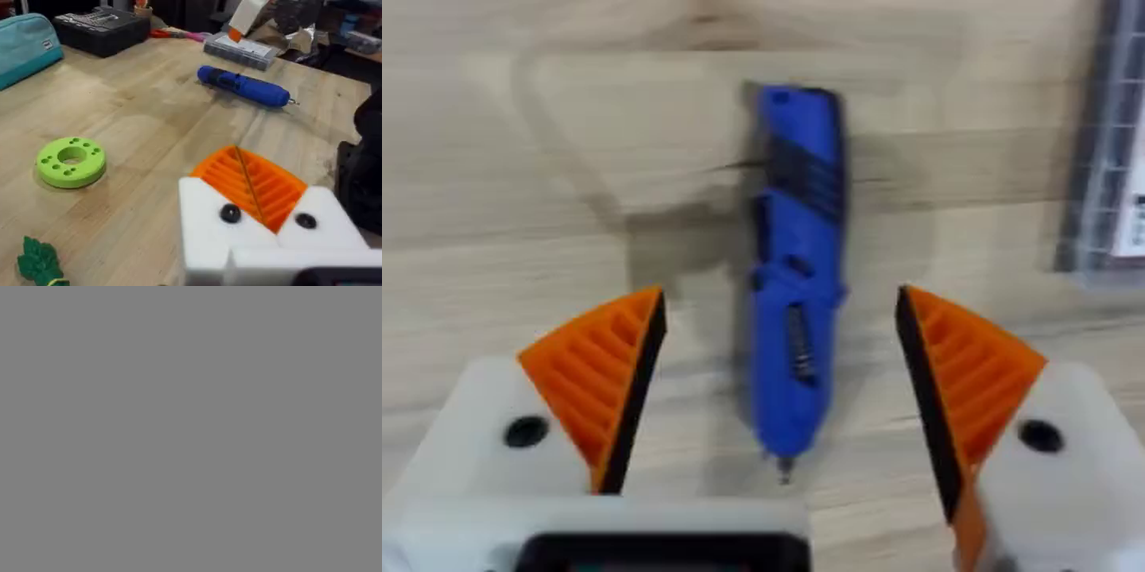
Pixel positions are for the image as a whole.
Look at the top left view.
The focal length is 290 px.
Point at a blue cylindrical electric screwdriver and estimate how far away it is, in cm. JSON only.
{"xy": [244, 86], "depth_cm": 61.4}
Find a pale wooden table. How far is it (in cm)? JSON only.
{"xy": [144, 127], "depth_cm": 50.1}
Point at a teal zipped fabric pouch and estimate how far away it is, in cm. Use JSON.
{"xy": [7, 48], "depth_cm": 53.7}
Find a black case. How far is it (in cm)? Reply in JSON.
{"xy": [104, 29], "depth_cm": 69.2}
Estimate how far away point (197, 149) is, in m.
0.470
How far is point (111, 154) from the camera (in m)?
0.432
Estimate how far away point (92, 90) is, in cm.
57.6
